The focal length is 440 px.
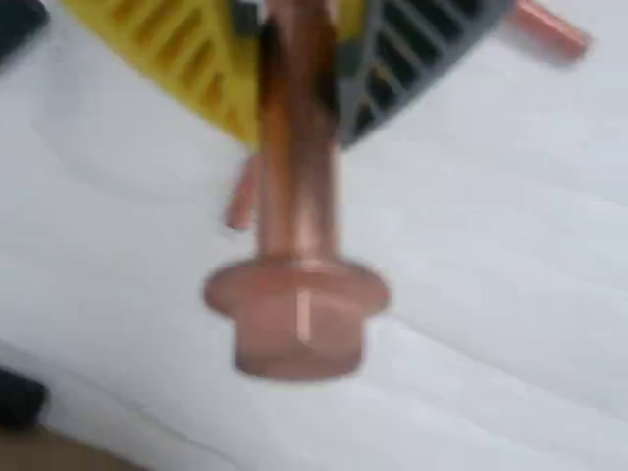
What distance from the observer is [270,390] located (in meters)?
0.30

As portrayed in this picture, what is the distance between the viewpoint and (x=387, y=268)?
31.2cm

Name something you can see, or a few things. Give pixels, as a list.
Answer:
- bolt (296, 325)
